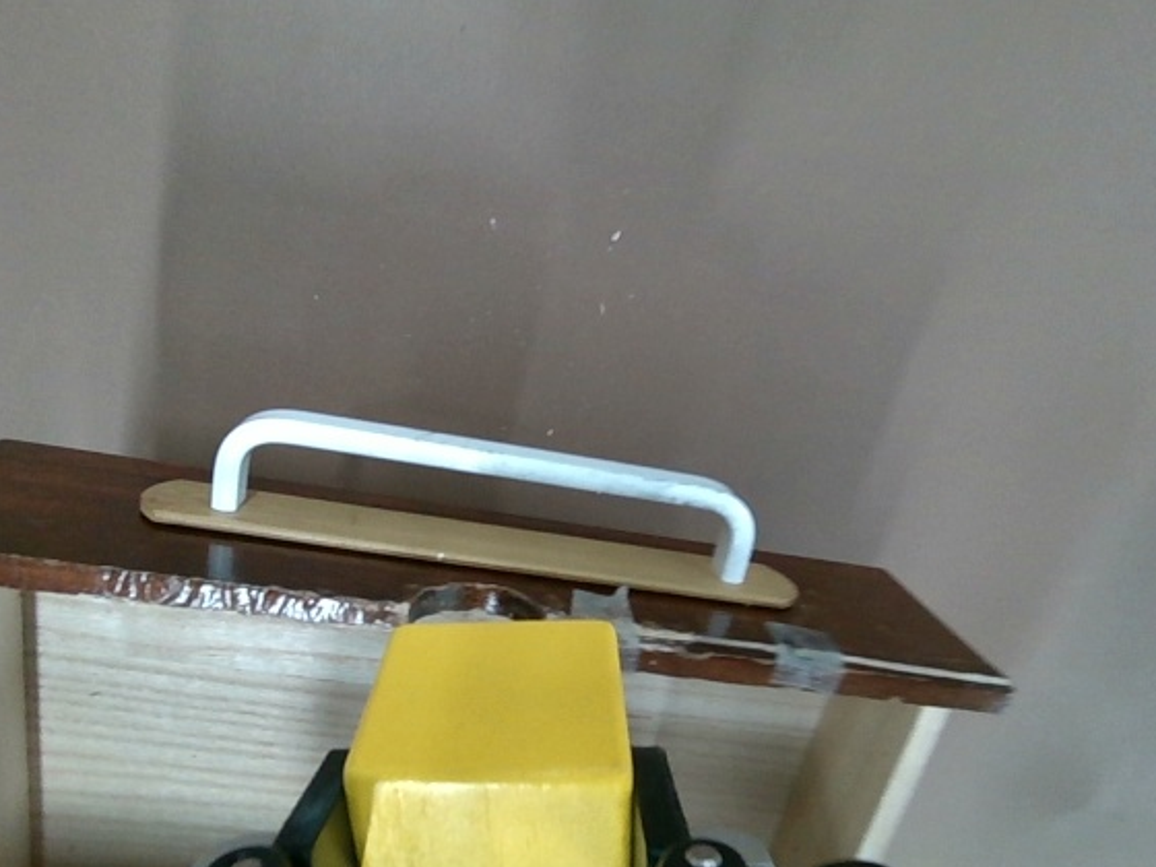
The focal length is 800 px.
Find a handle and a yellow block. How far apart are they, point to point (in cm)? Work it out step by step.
Handle: pixel (283, 428), depth: about 22.6 cm
Yellow block: pixel (490, 779), depth: about 13.1 cm
Gap across the image: about 9.3 cm
Depth gap = 22.6 - 13.1 = 9.5 cm
Distance = sqrt(gap across the image^2 + depth gap^2) = sqrt(9.3^2 + 9.5^2) = 13.3 cm
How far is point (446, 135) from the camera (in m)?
0.336
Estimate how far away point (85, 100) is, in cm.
31.9
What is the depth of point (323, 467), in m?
0.390
